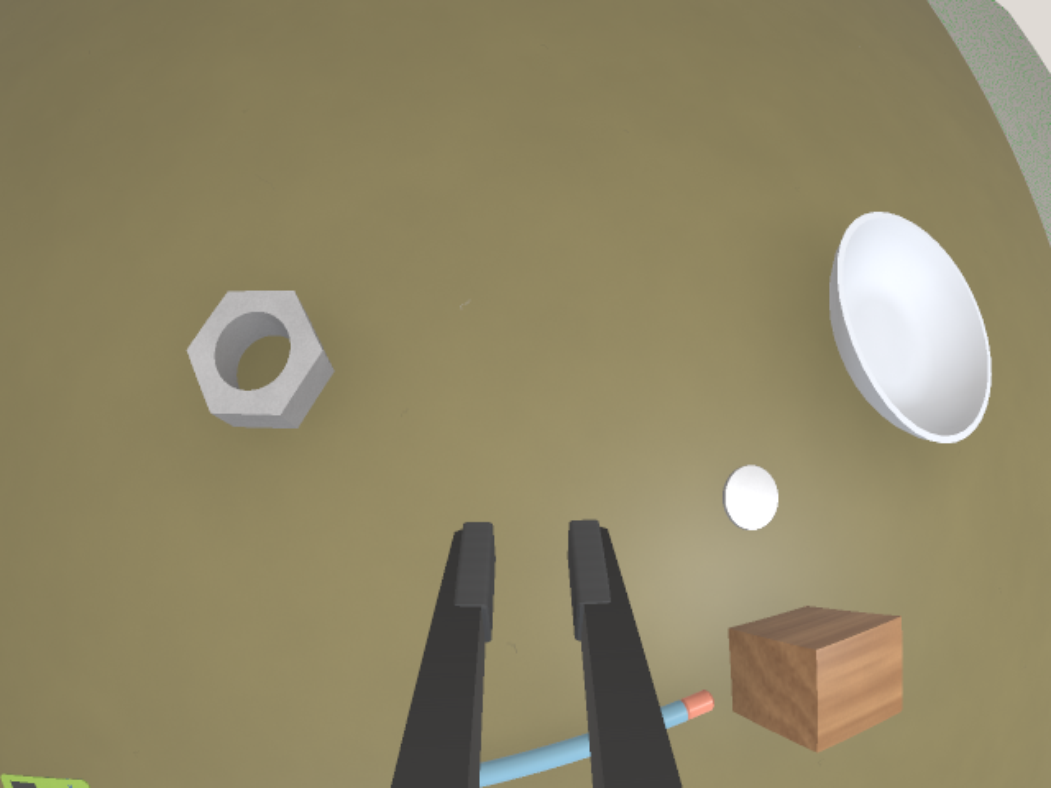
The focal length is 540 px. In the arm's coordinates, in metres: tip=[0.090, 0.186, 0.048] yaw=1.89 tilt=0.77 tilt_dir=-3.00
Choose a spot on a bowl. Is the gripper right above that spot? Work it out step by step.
Bowl: pixel (908, 329)
Spot straight below the gripper: (501, 538)
Gap right in the picture ≈ 0.191 m
Gap up in the picture ≈ 0.082 m
Picture right, in the arm's axes = (cos(yaw), sin(yaw)) = (cos(1.89), sin(1.89)) = (-0.314, 0.949)
Picture up, in the arm's axes = (-sin(yaw), cos(yaw)) = (-0.949, -0.314)
Move = gap right × picture right + gap up × picture up = 0.191 × (-0.314, 0.949) + 0.082 × (-0.949, -0.314) = (-0.138, 0.156) m
Target = tip + move = (0.090, 0.186) + (-0.138, 0.156) = (-0.048, 0.342) m
Distance to move = √((-0.138)² + 0.156²) = 0.208 m
Lined up (within 0.02 m)? 0.208 ≥ 0.02, so no
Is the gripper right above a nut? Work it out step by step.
Nut: pixel (232, 340)
Spot straight below the gripper: (501, 538)
Gap right in the picture ≈ -0.087 m
Gap up in the picture ≈ 0.058 m
Picture right, in the arm's axes = (cos(yaw), sin(yaw)) = (cos(1.89), sin(1.89)) = (-0.314, 0.949)
Picture up, in the arm's axes = (-sin(yaw), cos(yaw)) = (-0.949, -0.314)
Move = gap right × picture right + gap up × picture up = -0.087 × (-0.314, 0.949) + 0.058 × (-0.949, -0.314) = (-0.028, -0.101) m
Target = tip + move = (0.090, 0.186) + (-0.028, -0.101) = (0.062, 0.085) m
Distance to move = √((-0.028)² + (-0.101)²) = 0.105 m
Lined up (within 0.02 m)? 0.105 ≥ 0.02, so no
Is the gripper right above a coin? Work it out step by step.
Coin: pixel (749, 498)
Spot straight below the gripper: (501, 538)
Gap right in the picture ≈ 0.088 m
Gap up in the picture ≈ 0.010 m
Picture right, in the arm's axes = (cos(yaw), sin(yaw)) = (cos(1.89), sin(1.89)) = (-0.314, 0.949)
Picture up, in the arm's axes = (-sin(yaw), cos(yaw)) = (-0.949, -0.314)
Move = gap right × picture right + gap up × picture up = 0.088 × (-0.314, 0.949) + 0.010 × (-0.949, -0.314) = (-0.037, 0.080) m
Target = tip + move = (0.090, 0.186) + (-0.037, 0.080) = (0.053, 0.266) m
Distance to move = √((-0.037)² + 0.080²) = 0.088 m
Lined up (within 0.02 m)? 0.088 ≥ 0.02, so no
